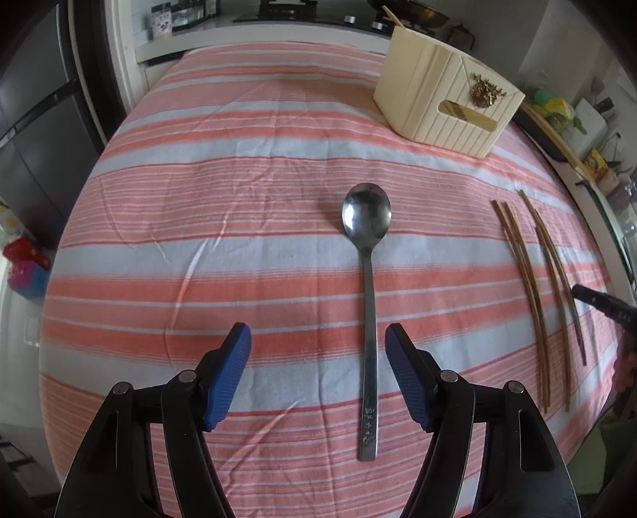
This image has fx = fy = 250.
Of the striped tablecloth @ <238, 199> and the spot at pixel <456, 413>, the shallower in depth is the spot at pixel <456, 413>.
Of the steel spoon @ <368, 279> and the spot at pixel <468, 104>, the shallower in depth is the steel spoon @ <368, 279>.
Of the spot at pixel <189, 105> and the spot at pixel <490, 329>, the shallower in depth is the spot at pixel <490, 329>.
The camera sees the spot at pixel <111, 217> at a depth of 15 centimetres.
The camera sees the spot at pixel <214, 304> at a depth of 13 centimetres.
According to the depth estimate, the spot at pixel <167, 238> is 15 centimetres from the camera.
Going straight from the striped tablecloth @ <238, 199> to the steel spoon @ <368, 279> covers 11 centimetres.
